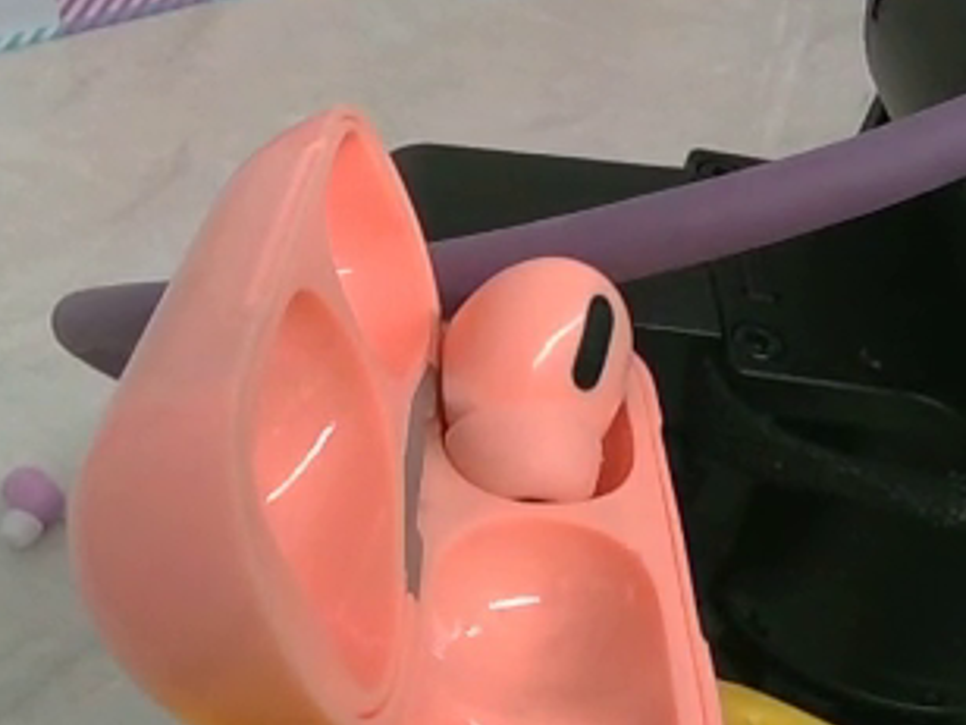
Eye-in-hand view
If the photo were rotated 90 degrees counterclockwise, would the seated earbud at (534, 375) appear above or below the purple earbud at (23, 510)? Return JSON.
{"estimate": "above"}
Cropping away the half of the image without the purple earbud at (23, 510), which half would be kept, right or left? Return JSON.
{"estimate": "left"}
